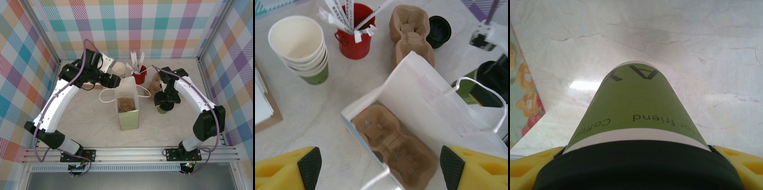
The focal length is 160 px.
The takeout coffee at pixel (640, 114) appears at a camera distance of 69 millimeters.
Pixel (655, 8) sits 183 millimeters from the camera.
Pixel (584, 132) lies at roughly 68 millimeters from the camera.
